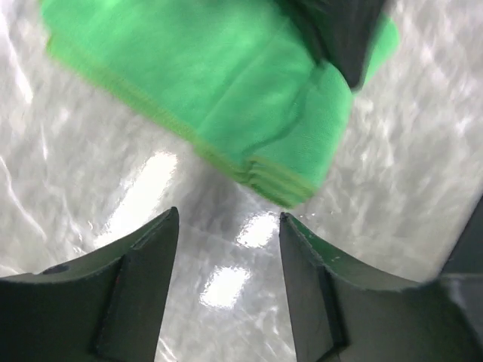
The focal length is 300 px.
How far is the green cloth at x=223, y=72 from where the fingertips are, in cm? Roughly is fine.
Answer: Roughly 13 cm
